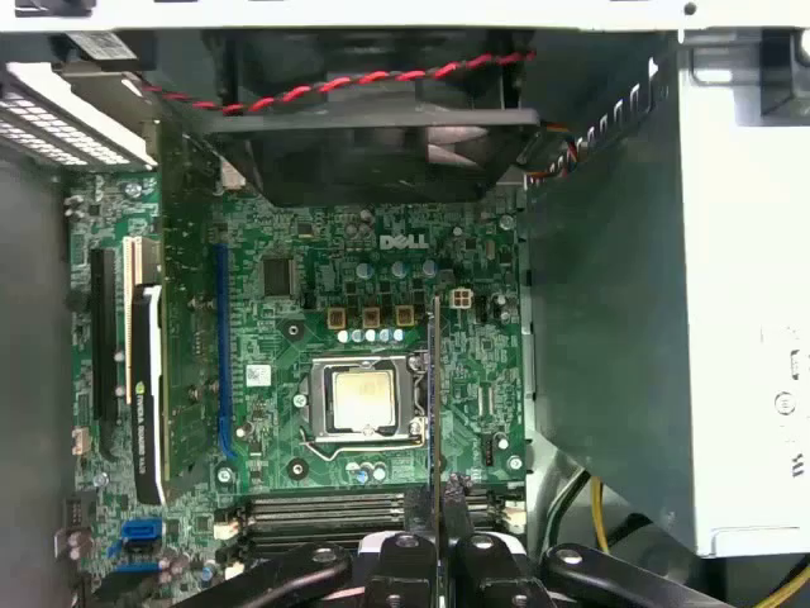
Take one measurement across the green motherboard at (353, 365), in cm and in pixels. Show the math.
True span: about 24.2 cm
Endpoints: (74, 372), (522, 361)
Apparent span = sqrt((522 - 74)^2 + (372 - 361)^2) = 448 px
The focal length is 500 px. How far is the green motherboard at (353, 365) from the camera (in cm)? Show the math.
Distance from the camera = focal length * true span / apparent span = 500 * 24.2 / 448 = 27.0 cm
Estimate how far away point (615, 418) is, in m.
0.182
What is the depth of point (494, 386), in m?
0.275
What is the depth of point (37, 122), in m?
0.201
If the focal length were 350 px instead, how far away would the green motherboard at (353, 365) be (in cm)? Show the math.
Distance from the camera = focal length * true span / apparent span = 350 * 24.2 / 448 = 18.9 cm
